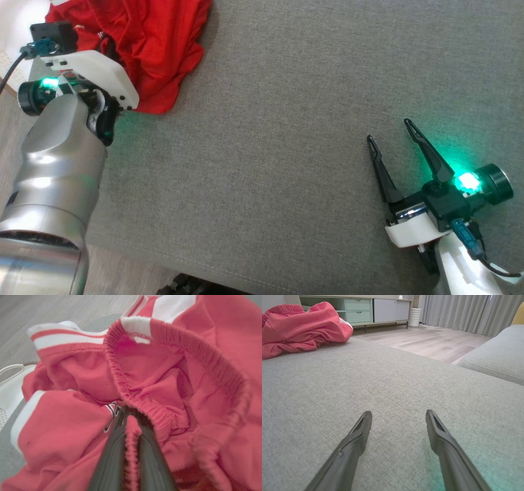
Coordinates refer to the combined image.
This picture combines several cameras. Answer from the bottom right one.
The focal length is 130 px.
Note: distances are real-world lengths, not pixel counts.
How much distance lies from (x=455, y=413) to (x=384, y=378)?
3.87 inches

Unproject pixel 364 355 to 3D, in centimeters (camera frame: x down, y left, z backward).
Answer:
(-7.0, 5.3, -26.2)

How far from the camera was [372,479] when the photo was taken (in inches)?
3.02

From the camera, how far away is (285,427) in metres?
0.112

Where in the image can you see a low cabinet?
(363, 308)

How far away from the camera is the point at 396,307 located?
8.090 feet

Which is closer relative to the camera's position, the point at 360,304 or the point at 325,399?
the point at 325,399

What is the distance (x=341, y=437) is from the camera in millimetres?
102

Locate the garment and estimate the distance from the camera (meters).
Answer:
[293, 330], 0.252 meters

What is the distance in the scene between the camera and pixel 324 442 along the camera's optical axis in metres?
0.098

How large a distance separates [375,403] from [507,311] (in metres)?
3.646

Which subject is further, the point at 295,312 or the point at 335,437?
the point at 295,312

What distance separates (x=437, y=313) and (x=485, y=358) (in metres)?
3.627

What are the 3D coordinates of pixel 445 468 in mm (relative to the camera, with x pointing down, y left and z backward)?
(39, -27, -66)

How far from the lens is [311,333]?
27.1 cm

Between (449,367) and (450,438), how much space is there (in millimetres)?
201

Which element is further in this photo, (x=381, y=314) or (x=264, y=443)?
(x=381, y=314)

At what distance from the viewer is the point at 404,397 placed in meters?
0.145

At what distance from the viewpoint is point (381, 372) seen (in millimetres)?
199
